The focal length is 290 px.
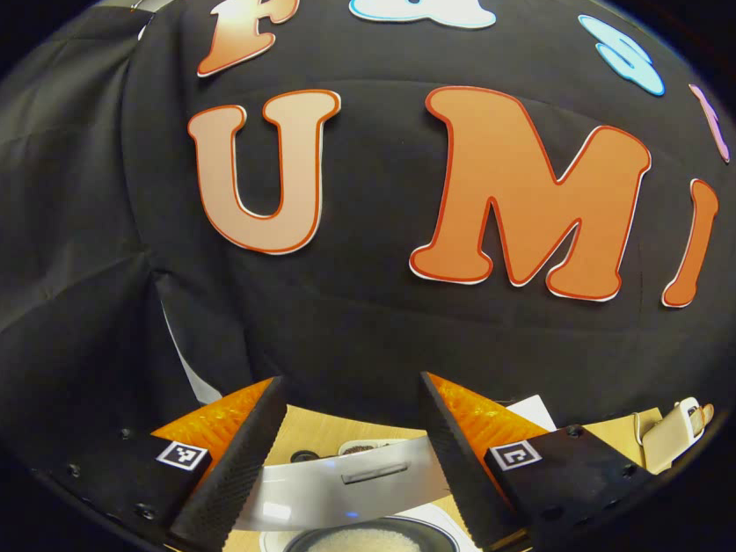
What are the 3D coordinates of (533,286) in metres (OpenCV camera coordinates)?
(0.237, 0.020, 0.352)

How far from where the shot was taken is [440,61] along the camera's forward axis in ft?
0.841

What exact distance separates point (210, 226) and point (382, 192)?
367mm

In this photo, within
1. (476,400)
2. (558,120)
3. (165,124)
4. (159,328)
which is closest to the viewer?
(476,400)

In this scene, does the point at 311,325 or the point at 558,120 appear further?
the point at 311,325

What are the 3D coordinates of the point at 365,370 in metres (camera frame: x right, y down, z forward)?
(-0.003, 0.197, 0.489)

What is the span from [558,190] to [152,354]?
3.092 ft

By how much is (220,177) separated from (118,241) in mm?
340

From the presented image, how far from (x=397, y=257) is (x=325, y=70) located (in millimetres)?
328

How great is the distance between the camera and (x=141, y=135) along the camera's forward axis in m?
0.404

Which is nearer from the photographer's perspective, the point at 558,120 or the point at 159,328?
the point at 558,120

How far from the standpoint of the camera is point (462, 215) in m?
0.338

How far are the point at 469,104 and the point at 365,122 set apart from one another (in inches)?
5.53

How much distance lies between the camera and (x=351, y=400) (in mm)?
544

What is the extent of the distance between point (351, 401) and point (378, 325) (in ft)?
0.803

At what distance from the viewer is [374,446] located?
0.454 meters

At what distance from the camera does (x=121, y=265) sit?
0.464m

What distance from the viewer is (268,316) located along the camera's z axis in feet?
1.713

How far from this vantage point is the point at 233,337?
2.170 ft

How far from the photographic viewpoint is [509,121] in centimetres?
27.1

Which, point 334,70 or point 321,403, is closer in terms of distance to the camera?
point 334,70

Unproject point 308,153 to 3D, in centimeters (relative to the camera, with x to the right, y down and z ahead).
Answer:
(-8.1, -19.4, 35.1)

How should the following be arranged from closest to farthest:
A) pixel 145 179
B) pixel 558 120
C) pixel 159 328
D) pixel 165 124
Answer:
pixel 558 120, pixel 165 124, pixel 145 179, pixel 159 328
